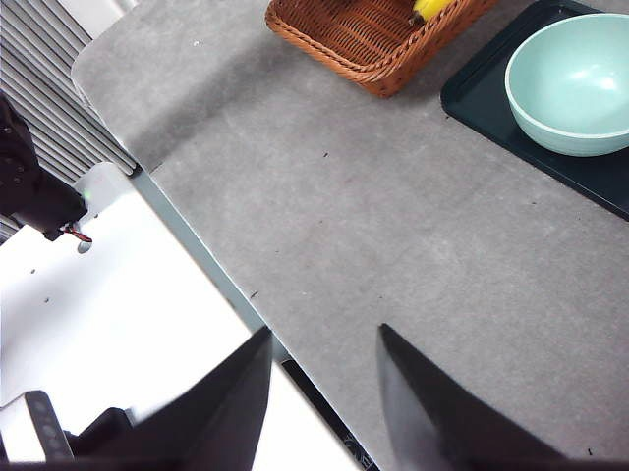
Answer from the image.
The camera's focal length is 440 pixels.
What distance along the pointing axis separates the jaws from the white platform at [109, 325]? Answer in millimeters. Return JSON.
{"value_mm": 268}

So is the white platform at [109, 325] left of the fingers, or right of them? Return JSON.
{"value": "left"}

